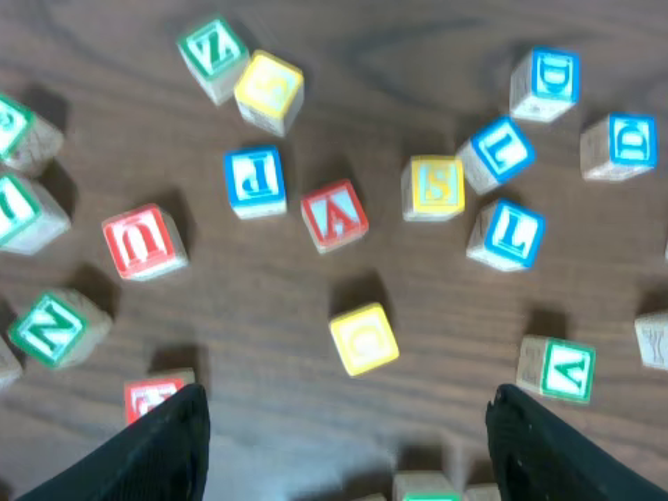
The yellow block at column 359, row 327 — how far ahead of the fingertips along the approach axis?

0.129 m

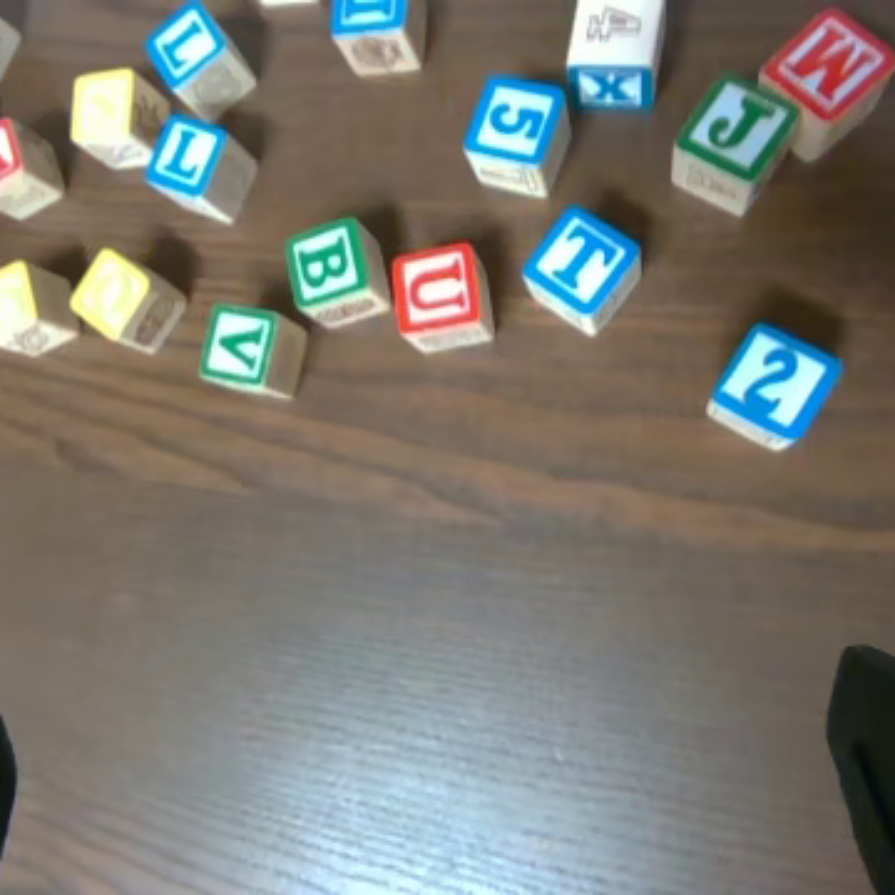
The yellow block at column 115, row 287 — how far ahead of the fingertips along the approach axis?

0.258 m

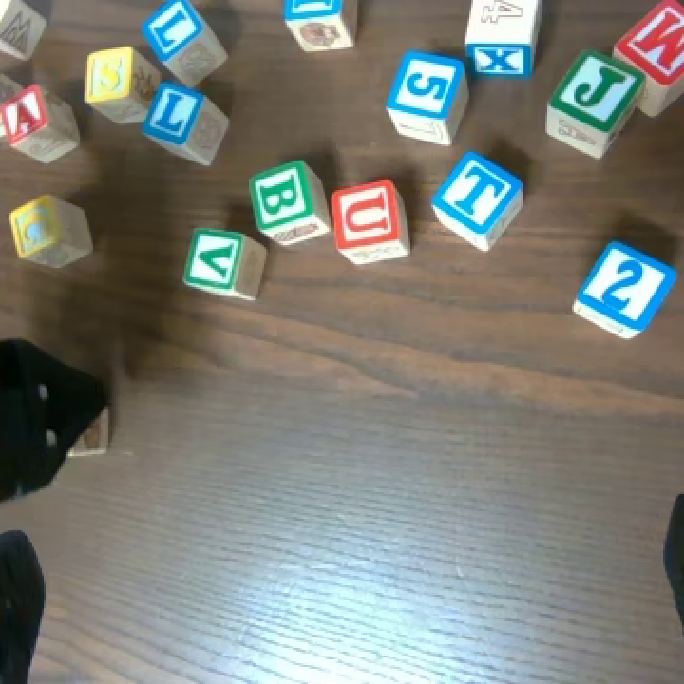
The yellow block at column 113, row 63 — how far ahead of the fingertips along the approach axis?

0.305 m

